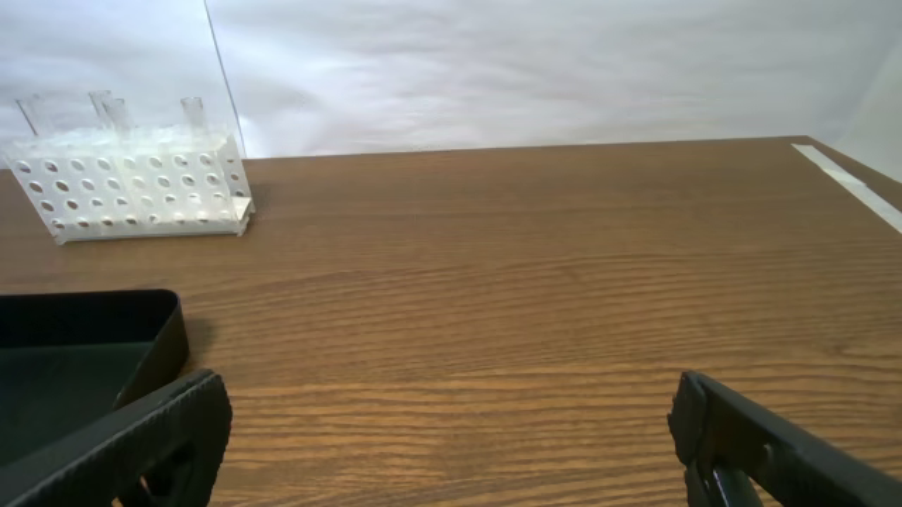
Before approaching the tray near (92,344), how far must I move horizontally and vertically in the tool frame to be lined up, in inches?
You'd move 10.2 in to the left and 5.4 in down.
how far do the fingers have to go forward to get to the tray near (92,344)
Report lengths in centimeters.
Around 18.2 cm to go.
